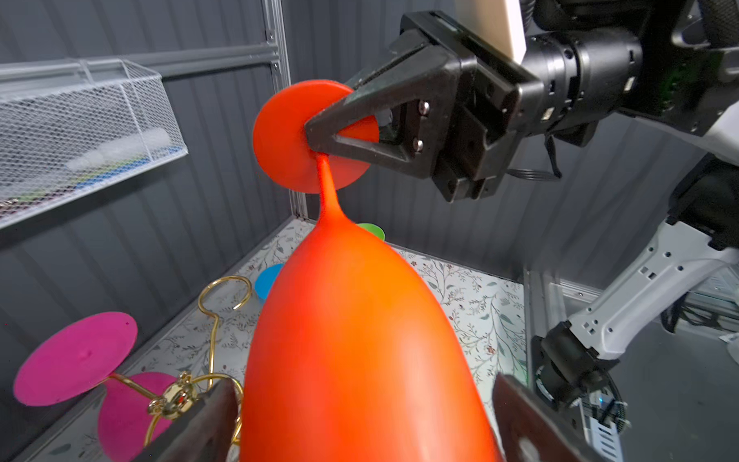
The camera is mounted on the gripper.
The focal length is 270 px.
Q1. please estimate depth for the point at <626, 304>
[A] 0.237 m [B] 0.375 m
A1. [B]

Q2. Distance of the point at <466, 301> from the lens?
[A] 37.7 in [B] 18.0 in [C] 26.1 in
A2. [C]

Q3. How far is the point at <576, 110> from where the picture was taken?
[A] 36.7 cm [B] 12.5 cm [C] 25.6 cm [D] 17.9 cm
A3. [D]

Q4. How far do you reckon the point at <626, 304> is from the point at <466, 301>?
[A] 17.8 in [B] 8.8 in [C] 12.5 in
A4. [C]

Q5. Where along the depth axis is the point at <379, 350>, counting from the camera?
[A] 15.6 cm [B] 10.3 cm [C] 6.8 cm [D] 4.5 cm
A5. [C]

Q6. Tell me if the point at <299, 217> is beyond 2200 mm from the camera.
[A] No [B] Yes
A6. [A]

